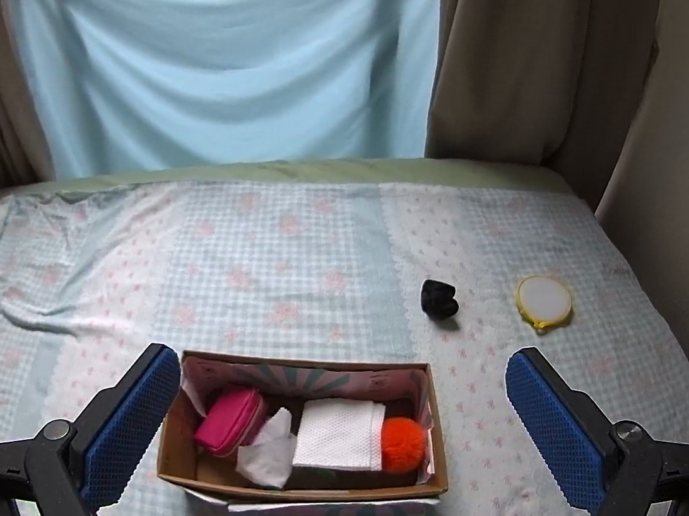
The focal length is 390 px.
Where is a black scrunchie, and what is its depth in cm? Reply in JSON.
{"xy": [438, 297], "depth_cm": 61.6}
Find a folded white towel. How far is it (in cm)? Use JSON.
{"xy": [337, 435], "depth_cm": 43.4}
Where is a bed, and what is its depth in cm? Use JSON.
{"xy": [282, 255], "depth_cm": 72.4}
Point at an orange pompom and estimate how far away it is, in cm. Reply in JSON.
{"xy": [404, 443], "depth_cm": 41.7}
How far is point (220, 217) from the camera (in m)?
0.79
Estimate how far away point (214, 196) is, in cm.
83.6
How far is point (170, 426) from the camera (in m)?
0.39
